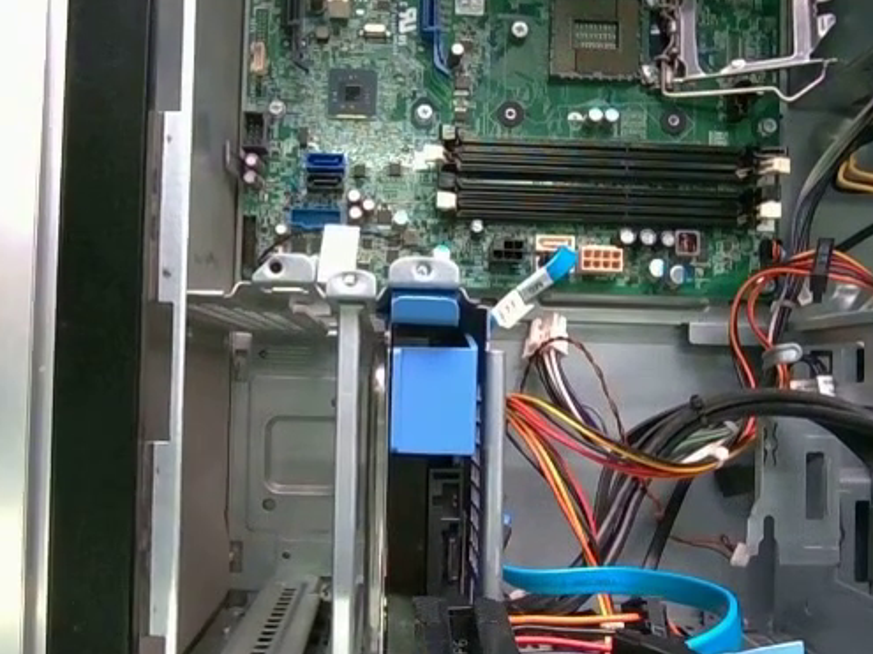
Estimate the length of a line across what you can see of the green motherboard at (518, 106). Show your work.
True size: about 24.4 cm
Edge pixels: (246, 99), (776, 114)
Size in the image = sqrt((776 - 246)^2 + (114 - 99)^2) = 530 px
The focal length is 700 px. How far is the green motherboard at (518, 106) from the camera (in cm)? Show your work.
Depth = focal length * true size / size in the image = 700 * 24.4 / 530 = 32.2 cm
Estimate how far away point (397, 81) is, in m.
0.317
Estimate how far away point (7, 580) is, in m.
0.326
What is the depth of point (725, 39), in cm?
32.1
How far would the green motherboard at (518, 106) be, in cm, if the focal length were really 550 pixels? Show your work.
Depth = focal length * true size / size in the image = 550 * 24.4 / 530 = 25.3 cm
